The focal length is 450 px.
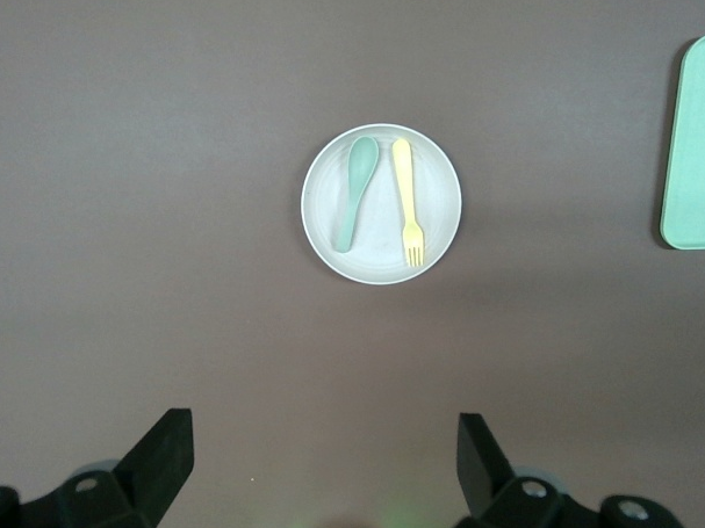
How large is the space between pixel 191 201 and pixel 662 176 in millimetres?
613

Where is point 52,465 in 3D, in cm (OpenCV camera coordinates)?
(-42.9, 28.9, 63.7)

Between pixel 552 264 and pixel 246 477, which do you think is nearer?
pixel 552 264

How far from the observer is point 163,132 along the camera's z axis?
21.84 inches

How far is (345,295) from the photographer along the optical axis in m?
0.603

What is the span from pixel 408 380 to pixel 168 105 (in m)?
0.474

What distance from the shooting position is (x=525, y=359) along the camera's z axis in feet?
2.058

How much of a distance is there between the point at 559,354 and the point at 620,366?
0.308 ft

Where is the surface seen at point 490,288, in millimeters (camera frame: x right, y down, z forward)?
(187, 33, 607)

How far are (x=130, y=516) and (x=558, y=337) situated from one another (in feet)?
2.068

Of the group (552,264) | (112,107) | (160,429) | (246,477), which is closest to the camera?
(160,429)

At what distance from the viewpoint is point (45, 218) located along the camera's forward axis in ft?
1.871

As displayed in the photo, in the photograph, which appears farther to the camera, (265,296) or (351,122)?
(265,296)

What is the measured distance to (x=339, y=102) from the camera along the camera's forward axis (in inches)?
21.86

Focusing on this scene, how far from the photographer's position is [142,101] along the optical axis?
54.7cm

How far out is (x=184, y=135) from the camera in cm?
55.6

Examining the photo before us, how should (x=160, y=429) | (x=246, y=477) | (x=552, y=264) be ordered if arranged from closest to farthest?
(x=160, y=429) → (x=552, y=264) → (x=246, y=477)

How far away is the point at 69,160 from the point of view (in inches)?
21.95

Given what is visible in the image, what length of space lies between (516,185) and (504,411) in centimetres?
32.0

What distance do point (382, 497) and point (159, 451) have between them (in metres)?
0.622

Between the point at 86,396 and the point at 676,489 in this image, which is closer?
the point at 86,396

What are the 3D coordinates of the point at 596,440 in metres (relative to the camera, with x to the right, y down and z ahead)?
(0.360, 0.261, 0.654)

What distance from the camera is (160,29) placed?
1.745ft
